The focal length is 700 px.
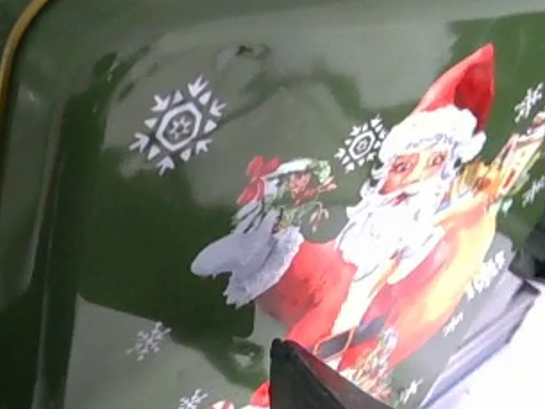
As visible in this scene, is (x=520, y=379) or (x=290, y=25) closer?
(x=290, y=25)

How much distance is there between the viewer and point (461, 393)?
2.482 feet

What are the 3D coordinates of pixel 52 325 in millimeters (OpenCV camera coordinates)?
(-35, 19, 106)

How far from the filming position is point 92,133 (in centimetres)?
9.1

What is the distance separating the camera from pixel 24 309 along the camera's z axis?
10.7cm

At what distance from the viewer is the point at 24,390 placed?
4.53 inches

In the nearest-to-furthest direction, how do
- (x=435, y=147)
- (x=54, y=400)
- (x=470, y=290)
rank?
(x=54, y=400), (x=435, y=147), (x=470, y=290)

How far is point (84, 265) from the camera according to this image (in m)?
0.102

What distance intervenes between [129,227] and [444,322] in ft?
0.496

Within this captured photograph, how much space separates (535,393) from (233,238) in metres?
0.712

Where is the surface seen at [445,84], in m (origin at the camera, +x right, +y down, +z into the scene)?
(0.033, -0.023, 0.144)

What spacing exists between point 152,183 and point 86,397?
0.145 ft

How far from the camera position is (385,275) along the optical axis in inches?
6.98

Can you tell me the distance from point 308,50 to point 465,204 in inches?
3.51

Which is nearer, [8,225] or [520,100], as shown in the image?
[8,225]

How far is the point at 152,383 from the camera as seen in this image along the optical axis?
5.17 inches

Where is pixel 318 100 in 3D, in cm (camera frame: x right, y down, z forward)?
(0.7, -1.7, 11.9)

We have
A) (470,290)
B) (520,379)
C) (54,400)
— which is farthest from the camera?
(520,379)

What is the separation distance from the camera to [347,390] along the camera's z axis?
11.2 cm

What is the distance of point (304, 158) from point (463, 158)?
0.190ft

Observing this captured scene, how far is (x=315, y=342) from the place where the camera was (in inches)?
6.74

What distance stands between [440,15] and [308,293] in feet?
0.199
